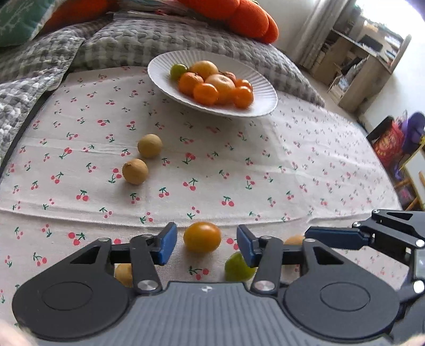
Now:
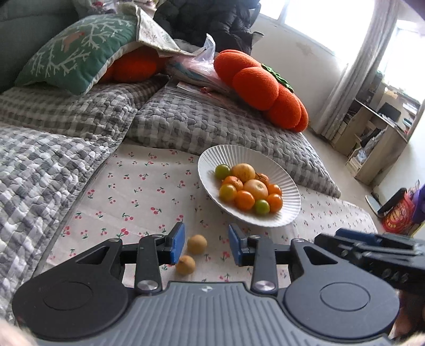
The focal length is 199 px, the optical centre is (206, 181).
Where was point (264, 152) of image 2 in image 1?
[229, 55]
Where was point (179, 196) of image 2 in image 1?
[130, 104]
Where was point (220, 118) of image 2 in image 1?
[175, 29]
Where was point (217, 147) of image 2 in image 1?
[172, 52]
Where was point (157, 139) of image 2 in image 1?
[106, 58]
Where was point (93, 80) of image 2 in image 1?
[38, 25]
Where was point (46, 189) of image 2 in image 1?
out of view
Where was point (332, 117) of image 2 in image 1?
[309, 46]
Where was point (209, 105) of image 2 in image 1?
[164, 22]
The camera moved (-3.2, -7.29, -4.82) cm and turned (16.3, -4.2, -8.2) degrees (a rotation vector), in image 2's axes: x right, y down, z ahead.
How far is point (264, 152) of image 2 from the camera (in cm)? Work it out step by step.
In image 1: (229, 55)
Lens distortion: too large to triangulate
Depth ≈ 44.8 cm
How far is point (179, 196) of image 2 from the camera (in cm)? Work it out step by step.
In image 1: (130, 104)
Lens distortion: too large to triangulate
Depth ≈ 34.0 cm
